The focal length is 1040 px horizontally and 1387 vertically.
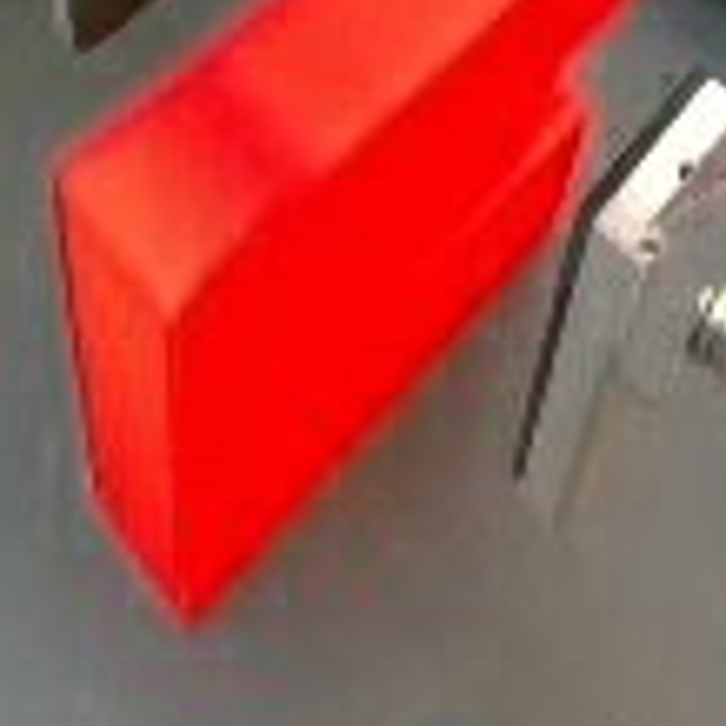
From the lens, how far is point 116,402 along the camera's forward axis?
14.2 centimetres

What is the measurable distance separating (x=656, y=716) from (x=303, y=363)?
7.3 centimetres

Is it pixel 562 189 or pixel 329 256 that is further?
pixel 562 189

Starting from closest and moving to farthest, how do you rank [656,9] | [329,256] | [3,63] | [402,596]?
[329,256] → [402,596] → [3,63] → [656,9]

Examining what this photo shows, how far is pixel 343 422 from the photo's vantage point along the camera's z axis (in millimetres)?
177

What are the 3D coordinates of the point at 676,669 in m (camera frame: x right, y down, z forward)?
(0.051, 0.038, 0.175)

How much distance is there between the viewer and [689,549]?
0.185 meters

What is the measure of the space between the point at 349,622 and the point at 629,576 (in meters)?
0.049

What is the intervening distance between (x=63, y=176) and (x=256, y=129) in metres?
0.024

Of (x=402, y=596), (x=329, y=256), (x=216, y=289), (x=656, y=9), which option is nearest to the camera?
(x=216, y=289)

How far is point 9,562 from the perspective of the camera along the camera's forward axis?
16.8 centimetres

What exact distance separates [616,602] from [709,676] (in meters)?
0.017

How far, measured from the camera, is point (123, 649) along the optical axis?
0.164 metres

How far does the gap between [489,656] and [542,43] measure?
7.4cm

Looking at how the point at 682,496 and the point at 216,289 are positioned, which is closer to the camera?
the point at 216,289

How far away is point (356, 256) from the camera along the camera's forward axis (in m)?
0.149

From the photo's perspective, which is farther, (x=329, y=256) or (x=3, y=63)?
(x=3, y=63)

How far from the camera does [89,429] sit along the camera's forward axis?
15.7cm

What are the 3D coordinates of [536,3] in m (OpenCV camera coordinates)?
(0.025, -0.040, 0.156)

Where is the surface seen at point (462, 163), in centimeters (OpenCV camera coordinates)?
(1.5, -2.3, 16.3)

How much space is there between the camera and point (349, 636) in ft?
0.558

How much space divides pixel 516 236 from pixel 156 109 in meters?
0.089

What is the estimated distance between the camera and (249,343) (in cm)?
13.5
